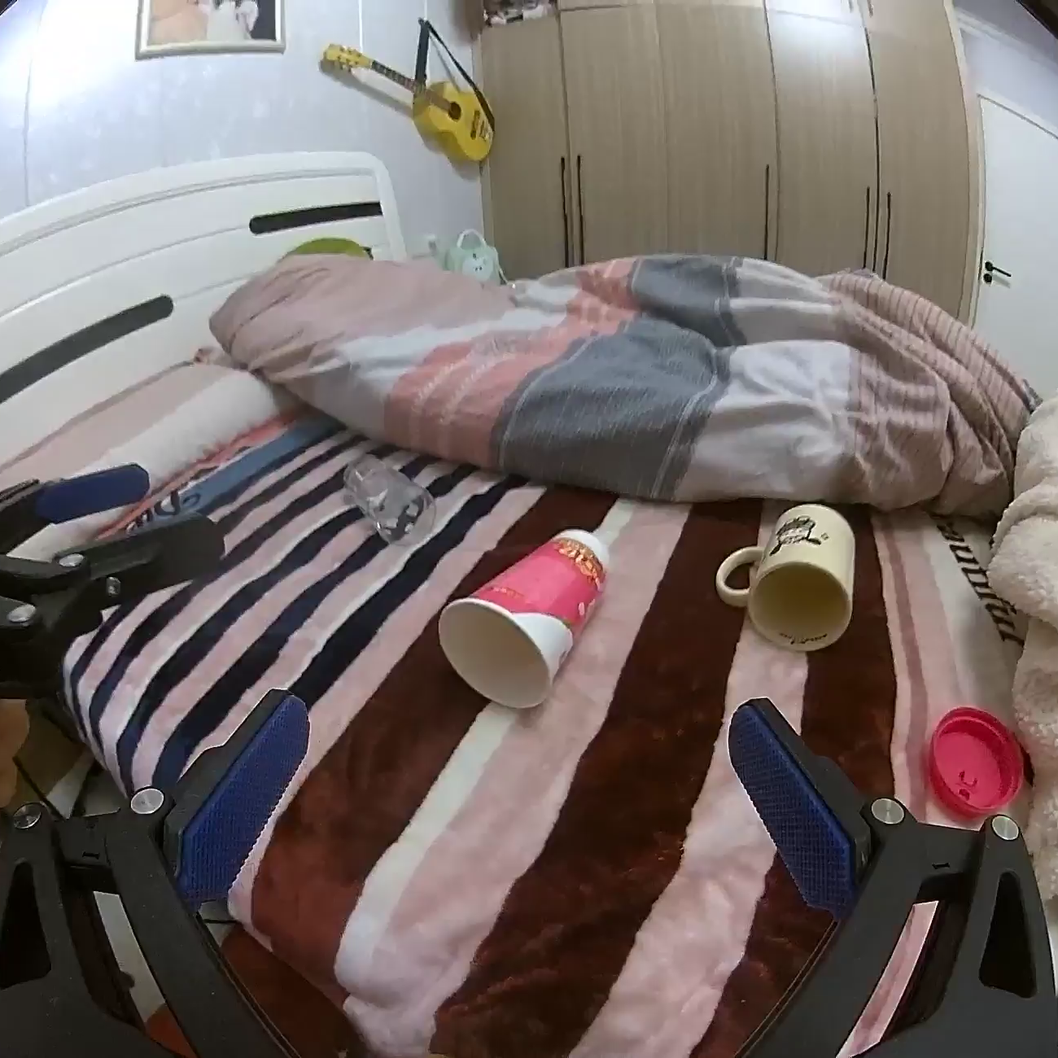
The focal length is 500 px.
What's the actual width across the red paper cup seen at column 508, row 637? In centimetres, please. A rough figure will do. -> about 7 cm
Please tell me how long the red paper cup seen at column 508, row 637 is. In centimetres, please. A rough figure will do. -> about 12 cm
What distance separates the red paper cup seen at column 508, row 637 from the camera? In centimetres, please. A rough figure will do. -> about 29 cm
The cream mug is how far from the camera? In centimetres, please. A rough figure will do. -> about 33 cm
